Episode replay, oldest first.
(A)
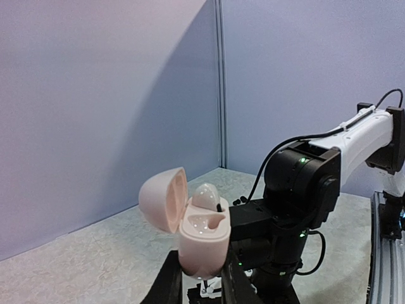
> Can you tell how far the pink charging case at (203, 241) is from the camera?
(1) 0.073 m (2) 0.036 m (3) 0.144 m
1
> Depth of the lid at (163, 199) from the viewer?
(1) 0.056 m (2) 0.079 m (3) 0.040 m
2
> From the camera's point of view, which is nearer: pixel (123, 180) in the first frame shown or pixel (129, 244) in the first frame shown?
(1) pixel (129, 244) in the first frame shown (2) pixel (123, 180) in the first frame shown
1
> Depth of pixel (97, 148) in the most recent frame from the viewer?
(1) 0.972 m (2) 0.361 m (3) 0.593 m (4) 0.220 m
3
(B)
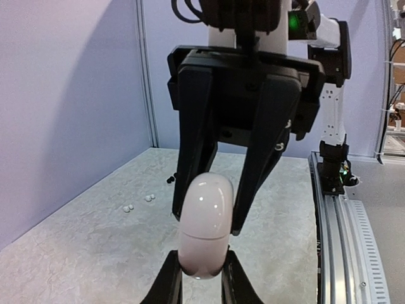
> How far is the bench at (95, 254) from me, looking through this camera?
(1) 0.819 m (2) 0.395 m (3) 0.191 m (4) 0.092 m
2
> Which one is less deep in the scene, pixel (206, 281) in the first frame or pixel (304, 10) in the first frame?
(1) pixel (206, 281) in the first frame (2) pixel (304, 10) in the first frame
1
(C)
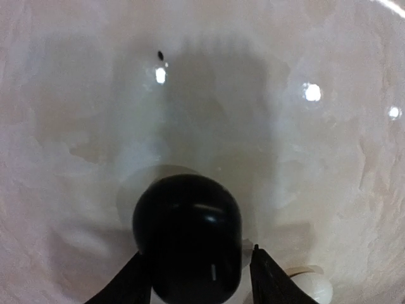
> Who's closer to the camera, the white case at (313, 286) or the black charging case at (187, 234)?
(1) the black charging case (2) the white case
1
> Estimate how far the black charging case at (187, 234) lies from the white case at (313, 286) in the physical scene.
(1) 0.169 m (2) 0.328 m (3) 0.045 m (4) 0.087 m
4
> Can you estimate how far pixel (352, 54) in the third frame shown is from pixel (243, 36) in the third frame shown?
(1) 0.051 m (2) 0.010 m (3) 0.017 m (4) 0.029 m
1
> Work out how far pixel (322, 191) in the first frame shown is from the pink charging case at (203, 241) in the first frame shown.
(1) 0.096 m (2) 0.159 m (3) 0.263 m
2
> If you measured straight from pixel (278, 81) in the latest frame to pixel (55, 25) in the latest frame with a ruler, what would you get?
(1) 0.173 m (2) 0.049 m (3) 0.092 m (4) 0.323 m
3
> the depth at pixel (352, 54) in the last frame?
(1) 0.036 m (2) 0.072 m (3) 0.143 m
2
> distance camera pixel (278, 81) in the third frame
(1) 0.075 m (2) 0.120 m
1
